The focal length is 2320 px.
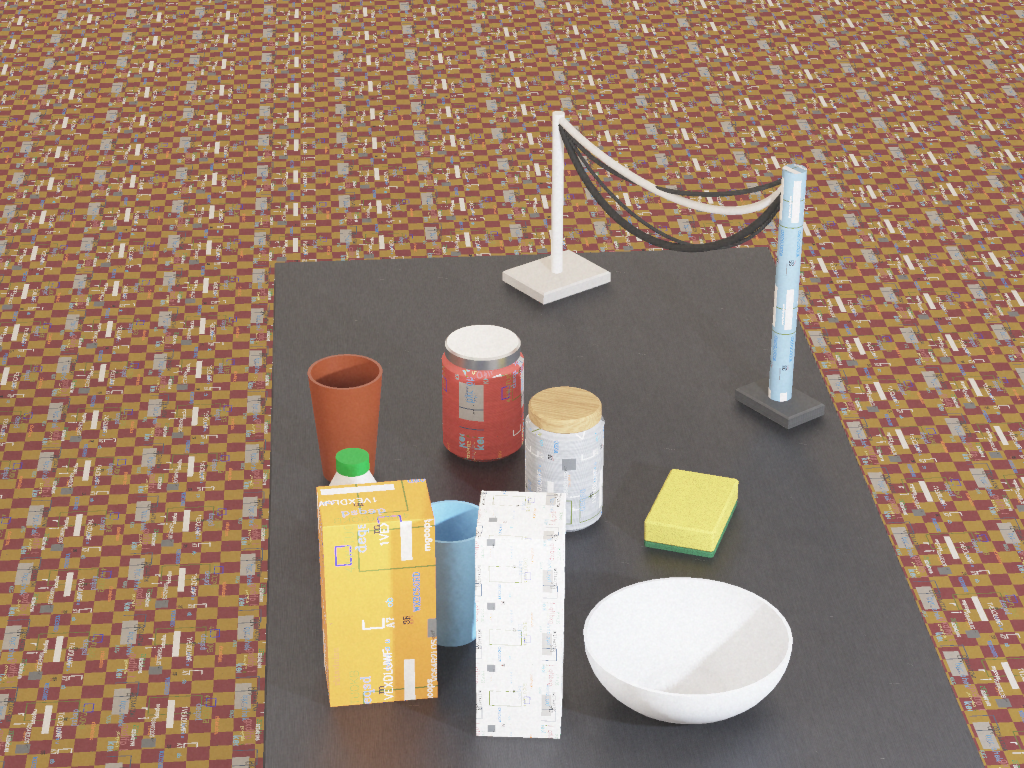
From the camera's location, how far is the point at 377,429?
2289 millimetres

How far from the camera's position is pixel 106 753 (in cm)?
301.0

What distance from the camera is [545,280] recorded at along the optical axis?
266.7 cm

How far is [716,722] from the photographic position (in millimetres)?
1954

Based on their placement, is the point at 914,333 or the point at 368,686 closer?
the point at 368,686

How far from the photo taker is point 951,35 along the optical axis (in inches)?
212.27

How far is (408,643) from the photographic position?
1952 millimetres

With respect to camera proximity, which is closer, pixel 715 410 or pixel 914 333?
pixel 715 410

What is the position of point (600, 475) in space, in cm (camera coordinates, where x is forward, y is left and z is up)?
(220.7, -8.4, -8.7)

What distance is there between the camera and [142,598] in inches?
130.95

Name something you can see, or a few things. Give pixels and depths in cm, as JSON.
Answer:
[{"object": "bowl", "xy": [687, 648], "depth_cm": 203.4}, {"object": "sponge", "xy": [691, 513], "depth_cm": 219.3}]

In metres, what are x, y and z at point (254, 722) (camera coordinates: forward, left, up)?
(3.069, 0.340, -0.447)

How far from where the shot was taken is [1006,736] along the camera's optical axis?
3045 mm

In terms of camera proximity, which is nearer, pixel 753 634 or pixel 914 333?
pixel 753 634

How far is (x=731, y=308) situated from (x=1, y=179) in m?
2.397

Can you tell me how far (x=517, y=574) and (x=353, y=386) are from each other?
0.497m

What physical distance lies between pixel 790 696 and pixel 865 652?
0.321ft

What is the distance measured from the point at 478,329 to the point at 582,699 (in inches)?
19.09
